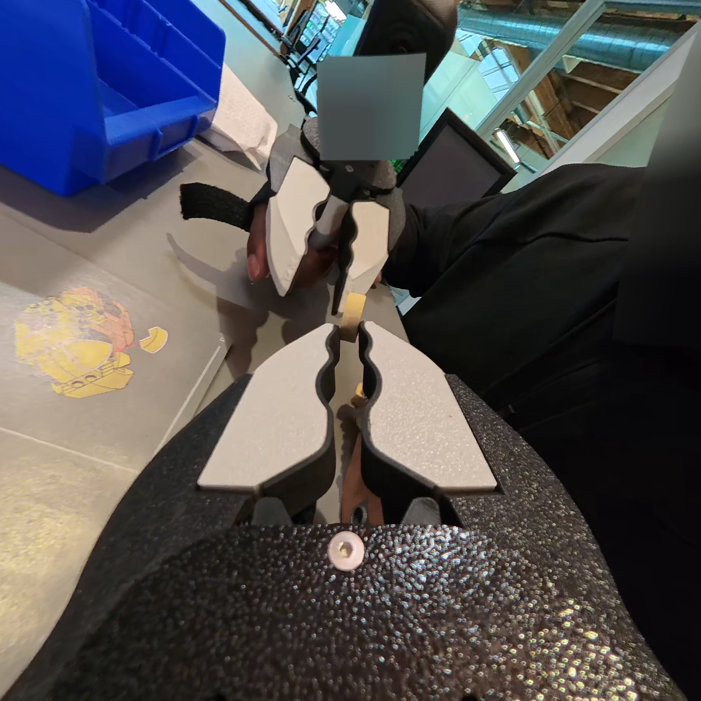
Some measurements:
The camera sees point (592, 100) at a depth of 368.8 cm.
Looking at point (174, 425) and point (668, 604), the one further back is point (668, 604).
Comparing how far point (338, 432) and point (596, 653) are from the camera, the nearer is point (596, 653).
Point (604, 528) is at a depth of 20.6 cm.
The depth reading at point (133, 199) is 21.5 cm.
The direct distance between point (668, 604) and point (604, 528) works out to 4.3 cm.
